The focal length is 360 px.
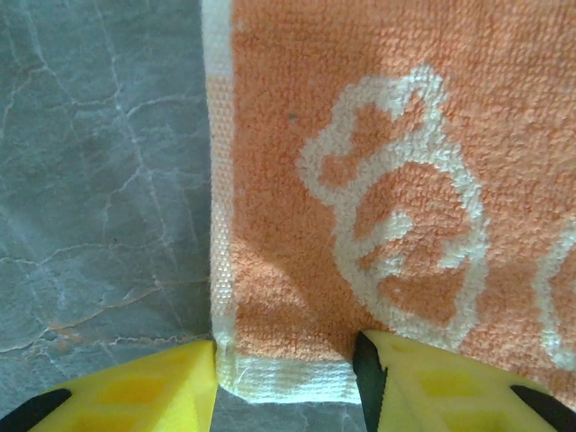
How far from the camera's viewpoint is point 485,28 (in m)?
0.07

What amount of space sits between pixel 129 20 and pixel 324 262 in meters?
0.07

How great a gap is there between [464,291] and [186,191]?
71 millimetres

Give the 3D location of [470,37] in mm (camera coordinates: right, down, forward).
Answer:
(37, -36, 70)

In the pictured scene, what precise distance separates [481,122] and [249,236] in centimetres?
5.6

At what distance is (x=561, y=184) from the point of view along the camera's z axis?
77 mm

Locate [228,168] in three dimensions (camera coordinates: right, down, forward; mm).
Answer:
(-12, -11, 79)

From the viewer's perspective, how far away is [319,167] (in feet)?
0.26

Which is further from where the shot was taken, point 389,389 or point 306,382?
point 306,382

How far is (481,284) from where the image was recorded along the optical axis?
85 millimetres

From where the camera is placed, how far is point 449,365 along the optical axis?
69 millimetres

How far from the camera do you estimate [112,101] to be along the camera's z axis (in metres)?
0.08

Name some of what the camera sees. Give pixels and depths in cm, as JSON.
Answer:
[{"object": "towel", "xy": [377, 180], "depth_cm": 7.9}]

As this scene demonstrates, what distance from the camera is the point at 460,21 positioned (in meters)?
0.07

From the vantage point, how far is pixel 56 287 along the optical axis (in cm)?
9.6

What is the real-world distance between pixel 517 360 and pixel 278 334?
2.42 inches

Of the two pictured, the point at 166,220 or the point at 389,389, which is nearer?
the point at 389,389
